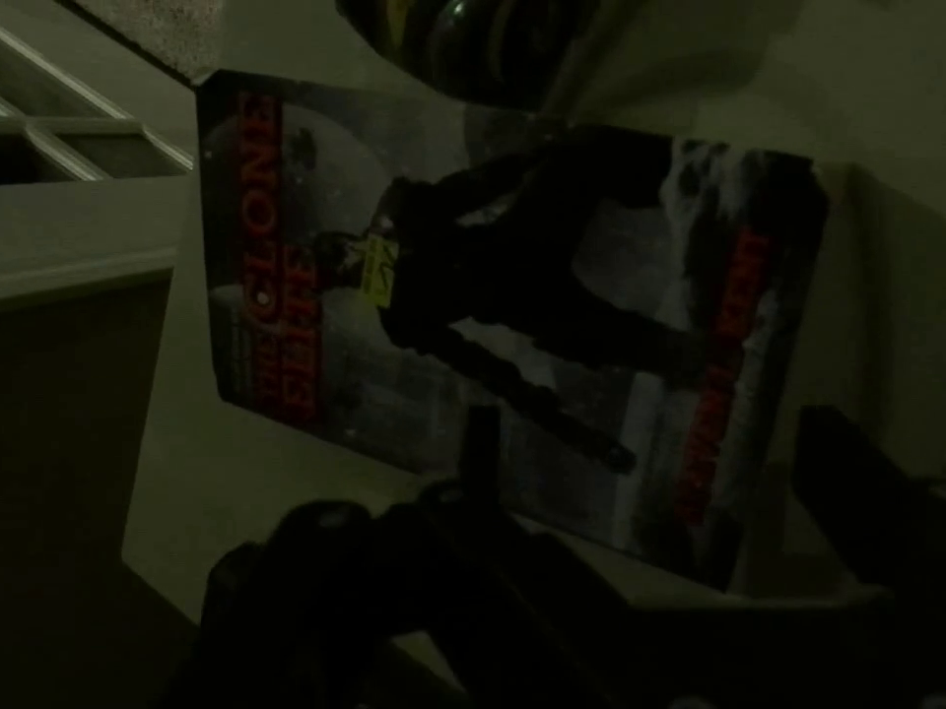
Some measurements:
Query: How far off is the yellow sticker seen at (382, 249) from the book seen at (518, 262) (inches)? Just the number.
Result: 1.6
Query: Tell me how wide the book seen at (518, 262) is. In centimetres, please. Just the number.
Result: 10.3
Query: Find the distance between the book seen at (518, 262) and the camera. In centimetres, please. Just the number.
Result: 17.9
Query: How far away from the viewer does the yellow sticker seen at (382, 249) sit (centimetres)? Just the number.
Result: 19.5
